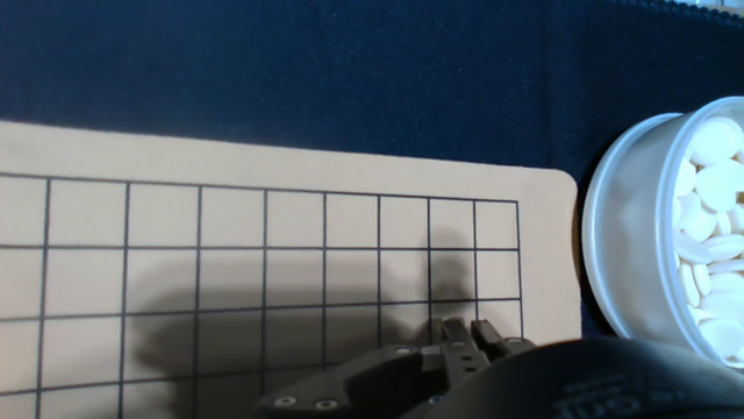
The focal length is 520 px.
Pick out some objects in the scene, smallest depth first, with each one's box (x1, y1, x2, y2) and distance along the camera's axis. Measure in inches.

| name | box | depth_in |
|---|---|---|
| white plastic container | [582, 97, 744, 362] | 8.9 |
| white round piece | [678, 263, 701, 307] | 9.0 |
| white round piece | [673, 230, 713, 264] | 9.0 |
| white round piece | [688, 305, 714, 325] | 9.1 |
| white round piece | [693, 264, 711, 296] | 9.2 |
| white round piece | [677, 192, 703, 229] | 9.3 |
| white round piece | [674, 161, 696, 197] | 9.3 |
| white round piece | [682, 208, 717, 242] | 9.4 |
| white round piece | [695, 166, 737, 212] | 9.6 |
| white round piece | [713, 213, 731, 235] | 9.7 |
| white round piece | [691, 116, 741, 166] | 9.9 |

